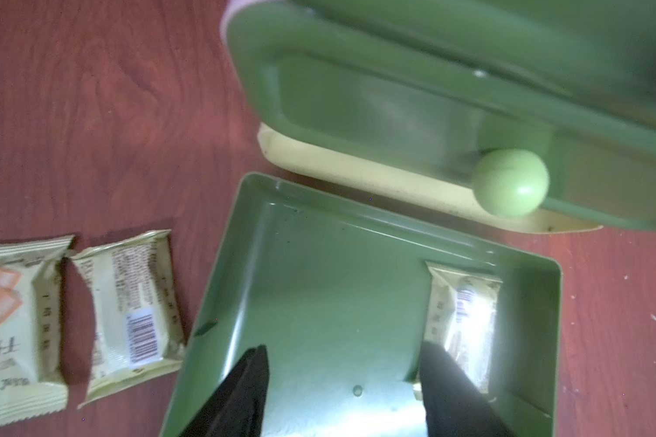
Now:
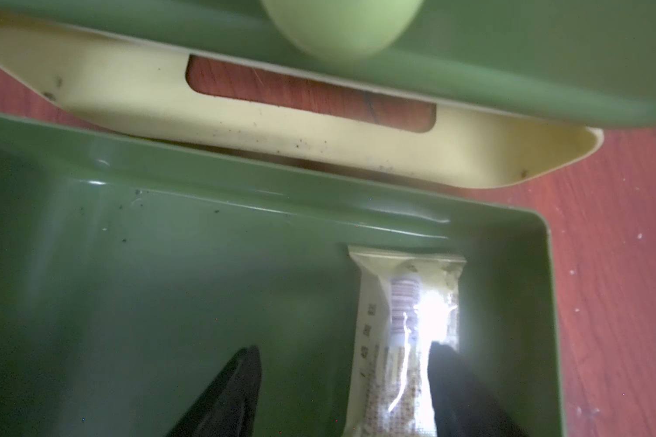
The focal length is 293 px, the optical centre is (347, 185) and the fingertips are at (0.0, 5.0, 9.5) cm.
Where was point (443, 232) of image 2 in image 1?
[490, 260]
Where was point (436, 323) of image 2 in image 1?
[481, 319]
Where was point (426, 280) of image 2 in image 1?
[478, 291]
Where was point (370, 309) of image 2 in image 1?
[439, 304]
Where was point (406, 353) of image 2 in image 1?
[461, 335]
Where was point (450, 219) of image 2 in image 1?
[494, 251]
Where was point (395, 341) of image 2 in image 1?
[456, 327]
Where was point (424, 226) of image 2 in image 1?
[477, 255]
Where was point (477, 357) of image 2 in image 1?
[504, 344]
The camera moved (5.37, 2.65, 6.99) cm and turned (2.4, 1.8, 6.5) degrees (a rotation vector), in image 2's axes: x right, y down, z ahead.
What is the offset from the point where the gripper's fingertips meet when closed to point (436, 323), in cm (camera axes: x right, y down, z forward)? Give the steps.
Match in image 1: (481, 319)
Lens distortion: small
With the camera's turn undone = (481, 319) rotated by (-2.4, -1.8, -6.5) degrees = (487, 316)
Disparity in x = 487 − 436 = 51 px
Pixels from centre = 487 − 347 = 140 px
Depth = (focal length × move right − pixels from centre × move ahead) / disparity = (293 × 5.37 − 140 × 6.99) / 51 = (1573.41 − 978.6) / 51 = 594.81 / 51 = 11.7 cm
Right of the camera ≈ 3.5 cm
Down from the camera ≈ 5.1 cm
Offset = (right, down, depth) − fingertips = (3.5, 5.1, 11.7) − (0.0, 5.0, 9.5) = (3.5, 0.1, 2.2) cm
Is that point where the fingertips would close? no
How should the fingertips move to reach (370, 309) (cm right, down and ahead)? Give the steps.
Match in image 1: (439, 304)
Lens distortion: small
With the camera's turn undone = (439, 304) rotated by (-2.4, -1.8, -6.5) degrees = (444, 306)
Disparity in x = 444 − 370 = 74 px
Pixels from centre = 444 − 347 = 97 px
Depth = (focal length × move right − pixels from centre × move ahead) / disparity = (293 × 5.37 − 97 × 6.99) / 74 = (1573.41 − 678.03) / 74 = 895.38 / 74 = 12.1 cm
Right of the camera ≈ 0.9 cm
Down from the camera ≈ 4.8 cm
Offset = (right, down, depth) − fingertips = (0.9, 4.8, 12.1) − (0.0, 5.0, 9.5) = (0.9, -0.2, 2.6) cm
Is that point where the fingertips would close? no
